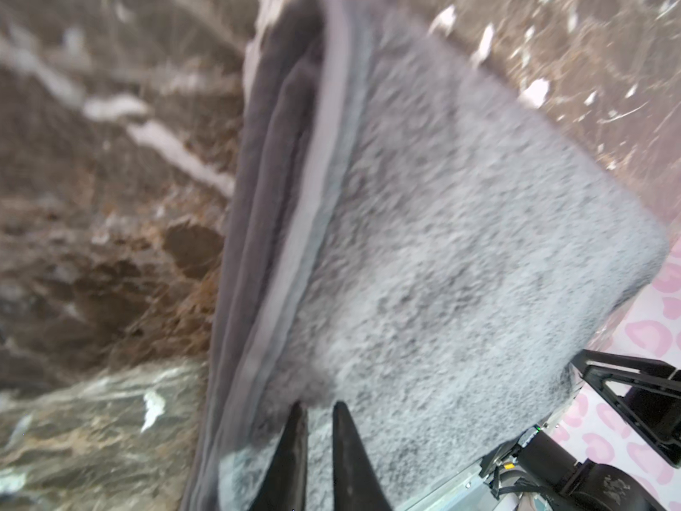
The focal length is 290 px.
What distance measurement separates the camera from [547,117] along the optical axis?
0.154 m

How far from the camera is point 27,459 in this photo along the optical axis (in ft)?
0.253

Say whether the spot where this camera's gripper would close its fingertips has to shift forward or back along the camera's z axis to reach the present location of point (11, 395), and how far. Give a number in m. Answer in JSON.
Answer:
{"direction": "back", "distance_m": 0.025}

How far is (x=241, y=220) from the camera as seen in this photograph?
0.273 ft

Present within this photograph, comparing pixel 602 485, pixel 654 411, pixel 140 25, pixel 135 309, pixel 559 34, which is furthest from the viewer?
pixel 602 485

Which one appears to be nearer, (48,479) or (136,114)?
(136,114)

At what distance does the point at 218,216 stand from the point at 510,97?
0.128 m

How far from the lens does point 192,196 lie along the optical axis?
75 millimetres

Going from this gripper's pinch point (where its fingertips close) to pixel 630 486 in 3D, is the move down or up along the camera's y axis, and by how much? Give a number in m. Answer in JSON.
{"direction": "down", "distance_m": 0.220}

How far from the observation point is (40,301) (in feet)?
0.211

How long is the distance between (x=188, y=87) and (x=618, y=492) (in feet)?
1.920

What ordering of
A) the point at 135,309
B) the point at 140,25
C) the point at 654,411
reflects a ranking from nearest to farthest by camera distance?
1. the point at 140,25
2. the point at 135,309
3. the point at 654,411

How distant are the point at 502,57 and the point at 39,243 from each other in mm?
162

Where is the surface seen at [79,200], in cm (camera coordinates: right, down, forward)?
(-6.1, -1.2, 6.1)

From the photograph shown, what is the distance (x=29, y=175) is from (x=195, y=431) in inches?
3.84

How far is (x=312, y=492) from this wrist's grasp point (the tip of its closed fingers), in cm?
7.0

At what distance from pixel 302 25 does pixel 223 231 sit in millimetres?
56

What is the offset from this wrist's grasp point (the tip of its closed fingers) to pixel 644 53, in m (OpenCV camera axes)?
(0.186, -0.162, 0.090)

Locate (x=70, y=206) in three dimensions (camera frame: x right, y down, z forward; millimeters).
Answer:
(-62, -11, 61)

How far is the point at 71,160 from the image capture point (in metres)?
0.058

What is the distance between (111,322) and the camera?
0.076m

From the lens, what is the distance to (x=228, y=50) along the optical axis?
66 mm

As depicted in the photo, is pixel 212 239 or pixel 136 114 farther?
pixel 212 239

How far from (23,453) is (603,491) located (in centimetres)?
56.5

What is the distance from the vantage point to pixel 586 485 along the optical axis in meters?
0.392

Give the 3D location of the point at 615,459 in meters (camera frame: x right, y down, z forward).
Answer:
(0.567, 0.395, 0.642)

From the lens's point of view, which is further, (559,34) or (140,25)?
(559,34)
